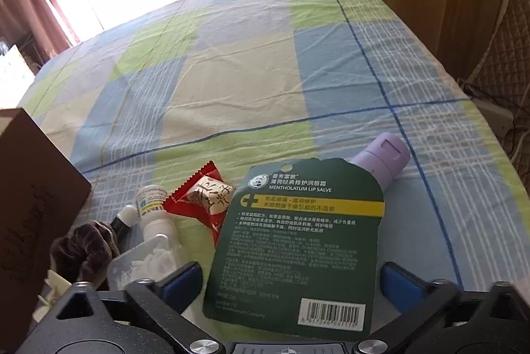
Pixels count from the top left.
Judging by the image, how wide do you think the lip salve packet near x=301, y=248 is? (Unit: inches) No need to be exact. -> 3 in
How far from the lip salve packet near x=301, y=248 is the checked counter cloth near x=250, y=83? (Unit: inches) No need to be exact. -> 8 in
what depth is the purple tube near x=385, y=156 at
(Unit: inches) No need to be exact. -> 7 in
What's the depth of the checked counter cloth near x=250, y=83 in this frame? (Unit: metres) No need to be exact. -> 0.29 m
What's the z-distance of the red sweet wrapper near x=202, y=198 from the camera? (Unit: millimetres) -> 186 mm
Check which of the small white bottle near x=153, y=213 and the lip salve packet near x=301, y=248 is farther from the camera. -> the small white bottle
